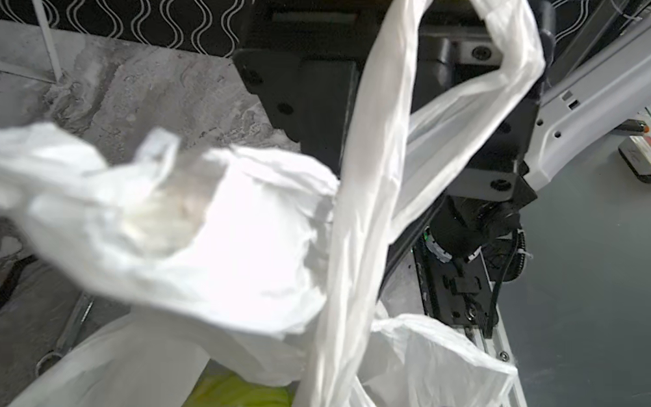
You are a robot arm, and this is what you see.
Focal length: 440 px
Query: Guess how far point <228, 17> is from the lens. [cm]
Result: Estimated at 61.7 centimeters.
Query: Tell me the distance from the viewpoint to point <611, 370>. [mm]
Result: Depth: 472 millimeters.
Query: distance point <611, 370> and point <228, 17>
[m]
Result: Roughly 0.631 meters.
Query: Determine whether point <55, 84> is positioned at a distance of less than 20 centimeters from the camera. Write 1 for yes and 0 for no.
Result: 0
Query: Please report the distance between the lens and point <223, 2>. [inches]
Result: Roughly 23.5 inches.
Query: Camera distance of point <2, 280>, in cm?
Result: Maybe 38.6 centimeters.
